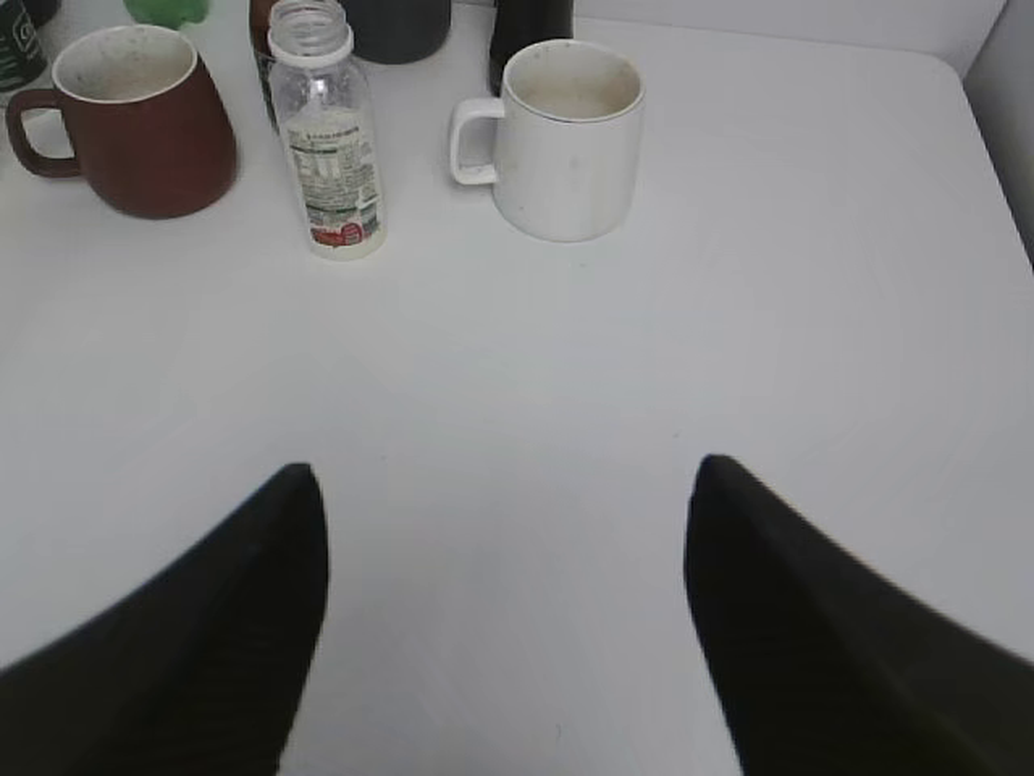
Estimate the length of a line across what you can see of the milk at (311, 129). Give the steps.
Real size ≈ 4.6 cm
Edge pixels: (279, 135), (370, 120)
Size in the image = √((370 − 279)² + (135 − 120)²) = 92 px
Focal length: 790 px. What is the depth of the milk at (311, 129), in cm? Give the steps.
Distance = focal length × real size ÷ size in the image = 790 × 4.6 ÷ 92 = 39.5 cm
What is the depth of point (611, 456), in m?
0.39
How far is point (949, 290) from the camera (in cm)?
45.9
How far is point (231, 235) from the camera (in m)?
0.47
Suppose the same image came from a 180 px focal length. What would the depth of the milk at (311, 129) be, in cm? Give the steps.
Distance = focal length × real size ÷ size in the image = 180 × 4.6 ÷ 92 = 9.0 cm
